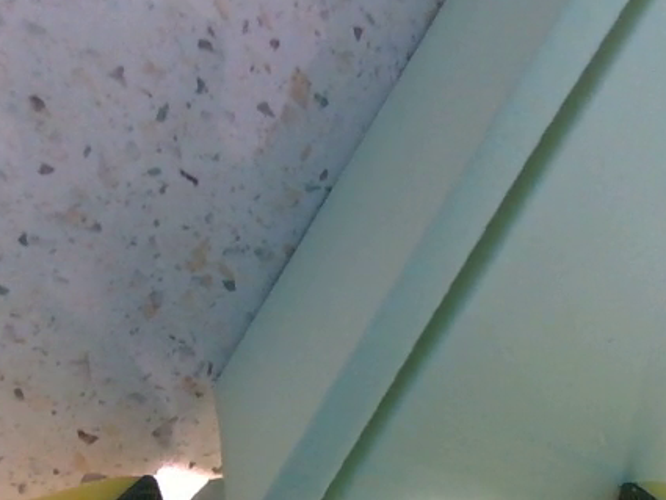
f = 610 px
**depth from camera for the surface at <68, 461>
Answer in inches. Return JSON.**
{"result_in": 4}

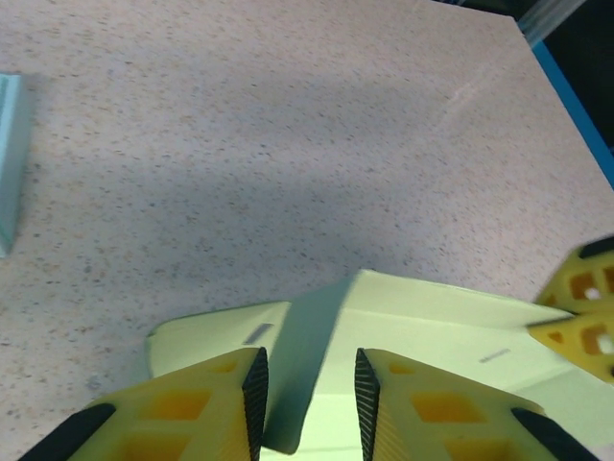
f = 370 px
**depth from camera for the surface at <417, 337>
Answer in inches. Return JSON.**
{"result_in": 6}

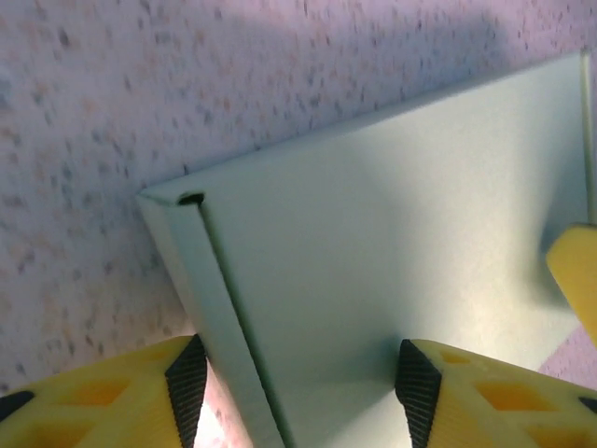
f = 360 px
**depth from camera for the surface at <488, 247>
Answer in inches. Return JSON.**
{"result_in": 4}

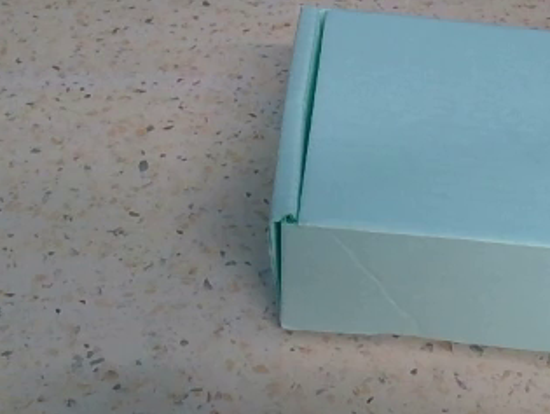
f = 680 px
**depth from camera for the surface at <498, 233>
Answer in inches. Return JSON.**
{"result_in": 7}

